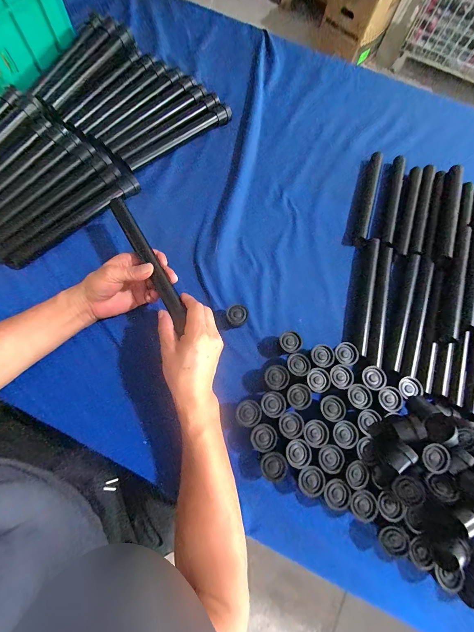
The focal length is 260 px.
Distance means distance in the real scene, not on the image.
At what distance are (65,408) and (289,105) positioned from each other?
0.749 meters

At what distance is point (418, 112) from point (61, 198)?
2.499 feet

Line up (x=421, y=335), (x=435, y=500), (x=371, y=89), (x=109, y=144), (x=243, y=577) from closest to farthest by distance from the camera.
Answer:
(x=243, y=577) → (x=435, y=500) → (x=421, y=335) → (x=109, y=144) → (x=371, y=89)

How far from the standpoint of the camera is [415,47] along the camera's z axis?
145.3 cm

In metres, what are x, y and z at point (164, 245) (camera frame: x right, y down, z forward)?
(-0.128, -0.125, 0.465)

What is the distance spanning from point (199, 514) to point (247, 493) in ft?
0.272

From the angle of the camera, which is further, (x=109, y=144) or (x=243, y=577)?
(x=109, y=144)

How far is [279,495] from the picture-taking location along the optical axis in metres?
0.364

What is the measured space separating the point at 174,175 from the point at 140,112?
0.154m

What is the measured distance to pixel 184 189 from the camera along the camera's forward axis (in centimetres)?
50.5

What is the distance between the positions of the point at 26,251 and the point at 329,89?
737 mm

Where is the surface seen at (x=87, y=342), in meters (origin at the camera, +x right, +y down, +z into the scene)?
(-0.237, 0.041, 0.416)

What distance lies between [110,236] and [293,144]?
1.399 feet

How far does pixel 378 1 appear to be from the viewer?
1.277m

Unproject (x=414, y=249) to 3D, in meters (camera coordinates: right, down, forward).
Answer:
(0.319, -0.118, 0.468)

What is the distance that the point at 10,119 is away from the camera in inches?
18.11

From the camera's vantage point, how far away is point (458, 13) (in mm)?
1295

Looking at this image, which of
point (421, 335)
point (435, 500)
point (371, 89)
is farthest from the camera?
point (371, 89)

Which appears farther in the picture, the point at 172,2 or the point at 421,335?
the point at 172,2

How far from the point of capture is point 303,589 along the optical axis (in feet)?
2.879

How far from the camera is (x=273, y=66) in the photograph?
2.039ft

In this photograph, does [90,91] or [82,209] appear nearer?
[82,209]

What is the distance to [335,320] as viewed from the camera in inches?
17.34
